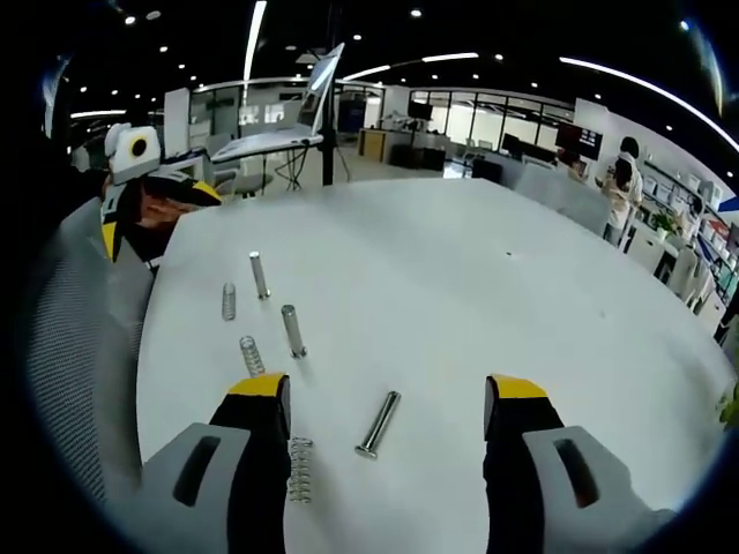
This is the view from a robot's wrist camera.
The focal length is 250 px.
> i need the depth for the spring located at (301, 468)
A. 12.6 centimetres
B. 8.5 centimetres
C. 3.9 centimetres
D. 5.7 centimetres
A
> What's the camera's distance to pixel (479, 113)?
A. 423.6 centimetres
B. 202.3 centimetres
A
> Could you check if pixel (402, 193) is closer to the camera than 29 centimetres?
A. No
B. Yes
A
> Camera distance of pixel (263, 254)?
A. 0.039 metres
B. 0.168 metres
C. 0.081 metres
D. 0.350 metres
D
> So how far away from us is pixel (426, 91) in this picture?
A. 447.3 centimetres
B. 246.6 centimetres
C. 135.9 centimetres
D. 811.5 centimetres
A
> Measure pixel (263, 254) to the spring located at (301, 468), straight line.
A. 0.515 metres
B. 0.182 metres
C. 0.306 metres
C
